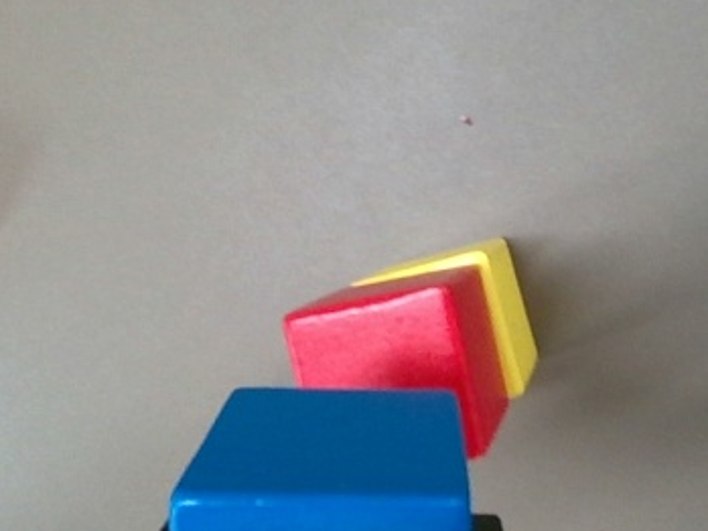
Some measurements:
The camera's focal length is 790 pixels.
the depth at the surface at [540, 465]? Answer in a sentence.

The distance from the camera to the surface at [540, 465] is 30.4 centimeters.

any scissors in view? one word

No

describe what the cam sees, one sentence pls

A blue block close to the camera at the bottom edge, with a red block and a yellow block beneath it on a plain grey surface.

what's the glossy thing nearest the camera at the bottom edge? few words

a blue block

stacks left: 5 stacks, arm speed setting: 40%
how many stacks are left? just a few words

5 stacks

